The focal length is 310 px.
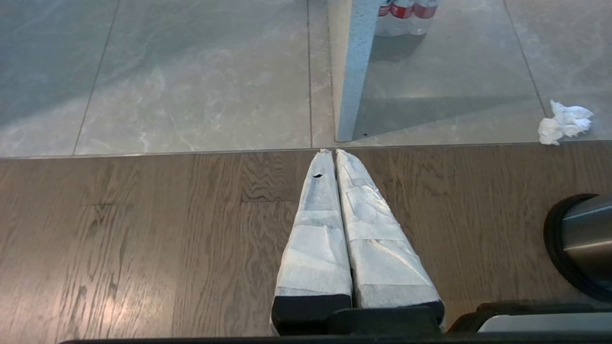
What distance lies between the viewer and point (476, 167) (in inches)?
29.49

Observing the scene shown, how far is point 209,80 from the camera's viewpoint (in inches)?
34.23

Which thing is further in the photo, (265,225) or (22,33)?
(22,33)

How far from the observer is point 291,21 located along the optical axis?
0.949 m

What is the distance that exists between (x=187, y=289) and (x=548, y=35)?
1186 mm

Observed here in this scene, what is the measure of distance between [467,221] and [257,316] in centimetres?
50.3

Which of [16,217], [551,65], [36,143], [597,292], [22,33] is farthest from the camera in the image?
[22,33]

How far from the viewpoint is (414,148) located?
0.772m

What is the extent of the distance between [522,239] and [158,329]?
2.629 ft

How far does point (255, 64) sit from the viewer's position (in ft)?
2.910

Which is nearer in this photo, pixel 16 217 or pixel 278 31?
pixel 16 217

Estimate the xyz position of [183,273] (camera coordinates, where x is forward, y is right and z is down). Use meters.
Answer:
(0.672, -0.263, 0.207)

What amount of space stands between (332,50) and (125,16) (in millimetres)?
666

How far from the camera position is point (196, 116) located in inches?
32.41

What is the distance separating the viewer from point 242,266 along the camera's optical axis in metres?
0.674

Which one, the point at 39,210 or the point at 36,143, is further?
the point at 36,143

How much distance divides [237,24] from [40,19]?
24.72 inches

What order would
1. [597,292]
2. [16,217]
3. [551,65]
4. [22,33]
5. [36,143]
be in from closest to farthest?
[597,292] < [16,217] < [36,143] < [551,65] < [22,33]

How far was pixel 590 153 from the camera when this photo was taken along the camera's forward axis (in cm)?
75.5

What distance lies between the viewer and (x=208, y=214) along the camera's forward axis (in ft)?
2.362

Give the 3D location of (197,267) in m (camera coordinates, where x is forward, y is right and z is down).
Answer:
(0.676, -0.234, 0.194)

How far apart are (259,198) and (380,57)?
1.738ft

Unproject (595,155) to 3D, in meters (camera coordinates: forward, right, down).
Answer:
(0.754, 0.710, -0.056)
